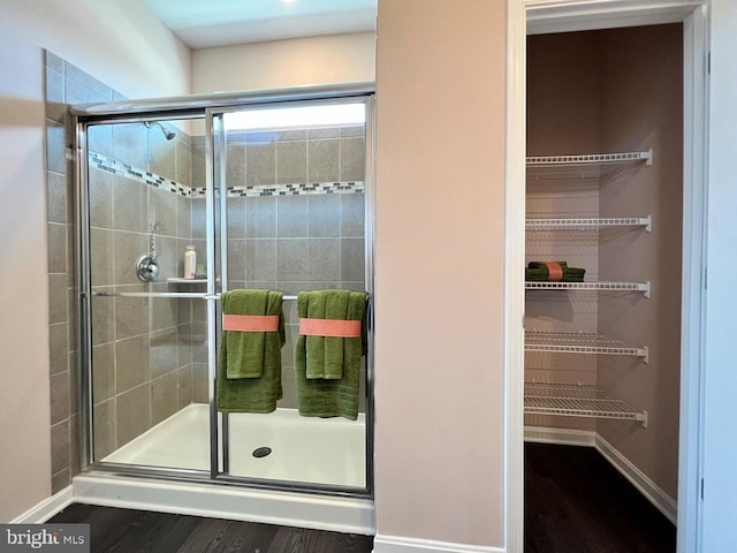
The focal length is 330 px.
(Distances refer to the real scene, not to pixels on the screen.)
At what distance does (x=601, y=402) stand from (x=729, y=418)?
2.85 ft

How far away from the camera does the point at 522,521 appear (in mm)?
1208

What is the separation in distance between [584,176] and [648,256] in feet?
2.13

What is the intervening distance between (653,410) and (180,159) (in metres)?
3.23

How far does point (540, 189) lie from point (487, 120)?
1.11 m

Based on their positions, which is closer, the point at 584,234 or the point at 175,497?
the point at 175,497

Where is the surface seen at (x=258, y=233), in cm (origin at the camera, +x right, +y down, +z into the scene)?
(-79, -31, 237)

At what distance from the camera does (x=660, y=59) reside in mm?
1608

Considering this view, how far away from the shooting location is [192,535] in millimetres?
1435

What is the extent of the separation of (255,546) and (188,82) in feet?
9.84

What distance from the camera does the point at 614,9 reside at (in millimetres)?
1168

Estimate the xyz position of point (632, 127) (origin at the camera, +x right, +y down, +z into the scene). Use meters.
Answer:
(1.44, -0.81, 1.80)

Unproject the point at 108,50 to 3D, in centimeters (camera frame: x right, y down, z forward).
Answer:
(-147, -128, 187)

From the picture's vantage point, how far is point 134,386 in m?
2.06

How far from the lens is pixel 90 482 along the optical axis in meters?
1.63

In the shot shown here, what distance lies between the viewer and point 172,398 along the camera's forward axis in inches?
90.7

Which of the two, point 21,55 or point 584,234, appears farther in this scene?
point 584,234

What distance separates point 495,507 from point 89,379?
2029 mm

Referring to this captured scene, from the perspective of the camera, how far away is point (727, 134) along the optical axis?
1100mm

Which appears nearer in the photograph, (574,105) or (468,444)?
(468,444)

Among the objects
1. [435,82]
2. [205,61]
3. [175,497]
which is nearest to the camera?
[435,82]

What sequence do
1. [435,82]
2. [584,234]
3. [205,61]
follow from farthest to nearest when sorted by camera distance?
[205,61], [584,234], [435,82]

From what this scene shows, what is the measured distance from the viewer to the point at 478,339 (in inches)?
48.7
